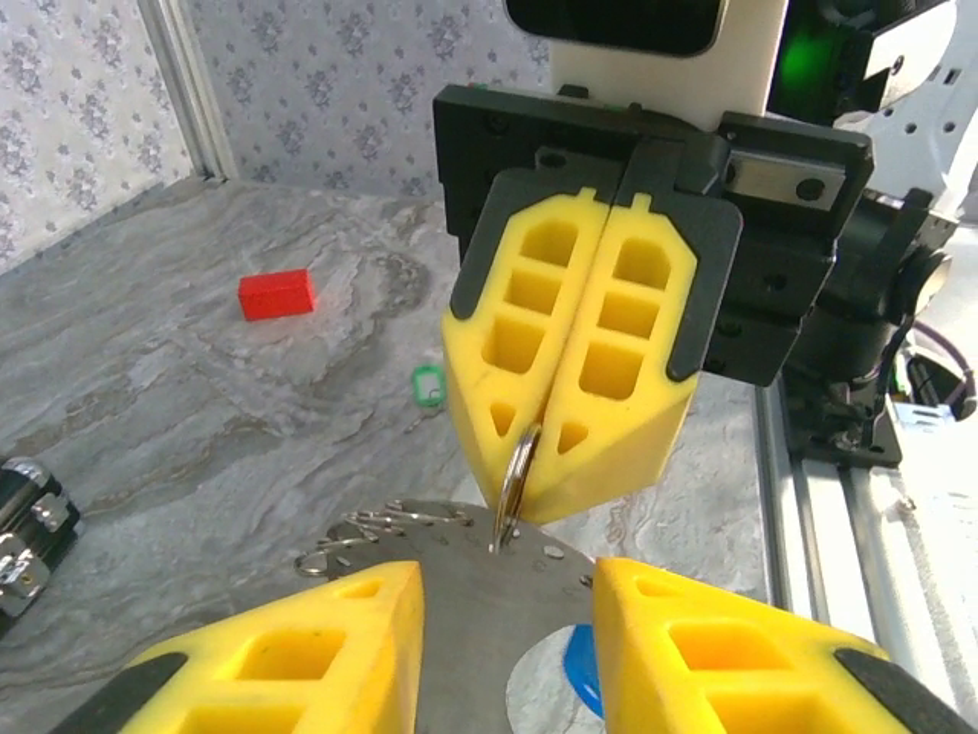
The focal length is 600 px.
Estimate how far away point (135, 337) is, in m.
0.52
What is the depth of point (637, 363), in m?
0.11
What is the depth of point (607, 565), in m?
0.09
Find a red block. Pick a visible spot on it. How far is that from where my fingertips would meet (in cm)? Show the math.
Where the fingertips would meet: at (504, 593), depth ≈ 9.3 cm
Red block: at (272, 294), depth ≈ 52.3 cm
Ahead = object depth − fingertip depth = 52.3 − 9.3 = 43.0 cm
Right of the fingertips ≈ -19.7 cm
Down from the fingertips ≈ -9.9 cm
Straight-line distance = √(ahead² + right² + down²) = √(43.0² + (-19.7)² + (-9.9)²) = 48.3 cm
